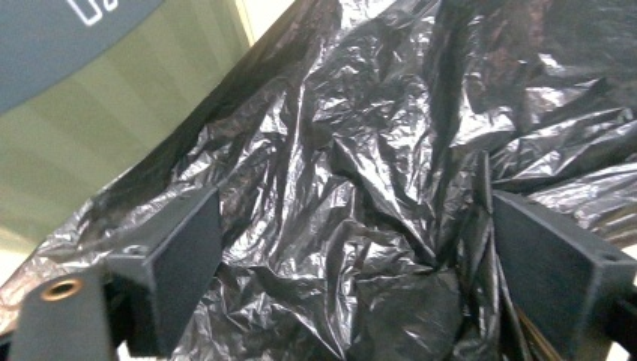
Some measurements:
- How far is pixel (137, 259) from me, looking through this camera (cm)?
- approximately 6.2 centimetres
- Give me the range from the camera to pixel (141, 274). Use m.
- approximately 0.063 metres
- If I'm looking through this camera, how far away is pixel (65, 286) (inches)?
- approximately 2.3 inches
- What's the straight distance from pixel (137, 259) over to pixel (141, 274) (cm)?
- approximately 0.3 centimetres
